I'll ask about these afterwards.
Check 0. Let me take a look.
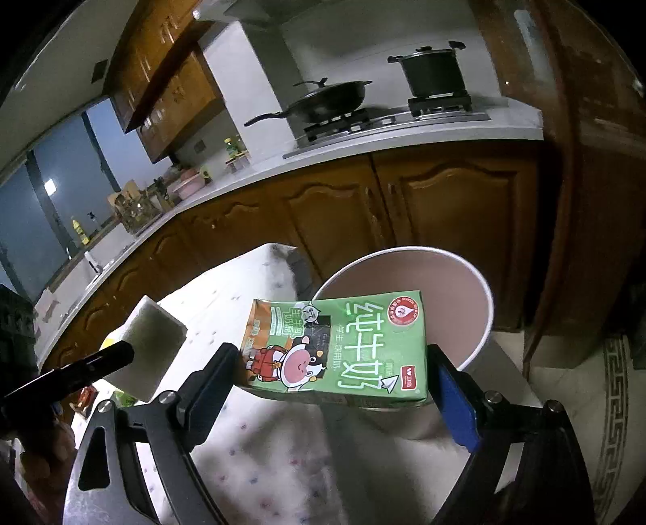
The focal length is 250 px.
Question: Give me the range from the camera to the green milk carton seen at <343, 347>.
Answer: Approx. 9.8cm

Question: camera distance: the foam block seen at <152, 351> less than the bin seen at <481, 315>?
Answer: Yep

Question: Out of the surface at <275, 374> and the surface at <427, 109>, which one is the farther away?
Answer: The surface at <427, 109>

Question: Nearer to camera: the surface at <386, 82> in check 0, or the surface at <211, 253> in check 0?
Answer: The surface at <386, 82> in check 0

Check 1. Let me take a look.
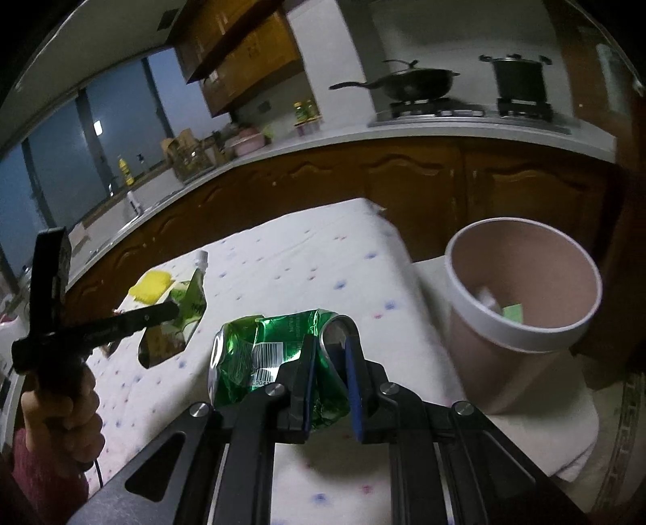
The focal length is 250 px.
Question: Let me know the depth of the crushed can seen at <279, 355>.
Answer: Approx. 12.4cm

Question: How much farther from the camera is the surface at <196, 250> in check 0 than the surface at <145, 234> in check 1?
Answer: 37.0cm

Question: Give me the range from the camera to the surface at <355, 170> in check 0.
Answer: Approx. 66.6cm

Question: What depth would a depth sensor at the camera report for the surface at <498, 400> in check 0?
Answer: Approx. 6.2cm

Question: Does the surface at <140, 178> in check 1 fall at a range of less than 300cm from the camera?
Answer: Yep

